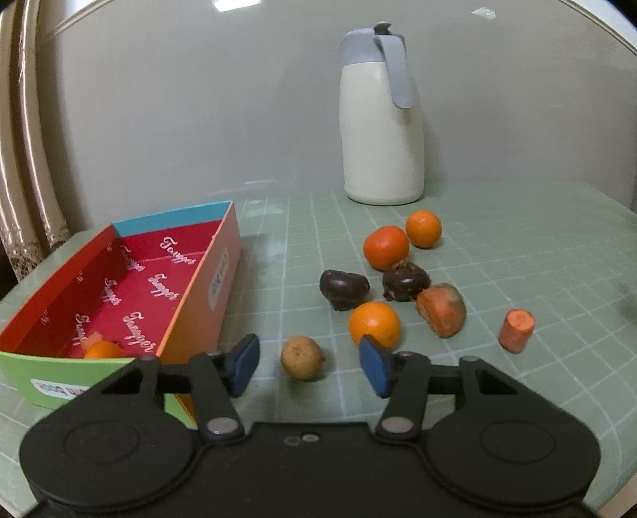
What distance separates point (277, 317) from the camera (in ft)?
0.720

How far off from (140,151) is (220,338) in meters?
0.487

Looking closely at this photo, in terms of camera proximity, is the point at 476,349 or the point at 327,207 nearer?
the point at 476,349

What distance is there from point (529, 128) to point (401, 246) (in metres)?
0.546

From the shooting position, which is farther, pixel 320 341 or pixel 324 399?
pixel 320 341

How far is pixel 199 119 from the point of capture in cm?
46.9

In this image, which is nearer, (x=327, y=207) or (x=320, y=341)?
(x=320, y=341)

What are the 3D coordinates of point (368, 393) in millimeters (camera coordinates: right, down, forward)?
(31, 68, 151)

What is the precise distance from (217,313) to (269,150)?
389 mm

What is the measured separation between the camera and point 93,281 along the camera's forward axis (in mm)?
252

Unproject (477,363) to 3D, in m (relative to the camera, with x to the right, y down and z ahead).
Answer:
(0.056, 0.032, 0.085)

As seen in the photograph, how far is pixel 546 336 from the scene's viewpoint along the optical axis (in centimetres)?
15.8

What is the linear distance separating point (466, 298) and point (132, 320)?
10.99 inches

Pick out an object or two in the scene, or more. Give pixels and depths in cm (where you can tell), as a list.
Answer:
- colourful open box [187,315]: 14.9 cm
- grey lid [362,49]: 31.1 cm
- small brown round fruit [301,358]: 15.5 cm
- curtain [24,159]
- orange stub [516,330]: 14.8 cm
- bruised orange fruit [441,309]: 17.1 cm

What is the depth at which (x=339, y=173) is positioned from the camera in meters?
0.527

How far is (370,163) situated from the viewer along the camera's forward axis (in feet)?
1.250

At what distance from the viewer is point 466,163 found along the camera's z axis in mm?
514

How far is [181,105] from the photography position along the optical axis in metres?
0.454
